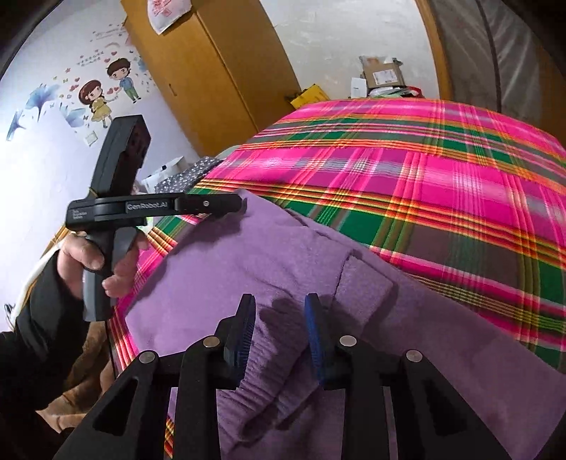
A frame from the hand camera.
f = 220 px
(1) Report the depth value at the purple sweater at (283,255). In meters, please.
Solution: About 0.159 meters.
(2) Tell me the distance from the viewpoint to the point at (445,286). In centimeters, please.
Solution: Roughly 12.0 centimeters.
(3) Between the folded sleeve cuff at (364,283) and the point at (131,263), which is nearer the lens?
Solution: The folded sleeve cuff at (364,283), it seems.
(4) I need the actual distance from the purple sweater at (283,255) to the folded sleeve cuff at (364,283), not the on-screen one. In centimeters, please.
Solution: About 6.4 centimeters.
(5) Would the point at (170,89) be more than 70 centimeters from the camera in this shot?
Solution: Yes
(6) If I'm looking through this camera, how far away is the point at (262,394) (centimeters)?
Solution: The point at (262,394) sits about 10.0 centimeters away.
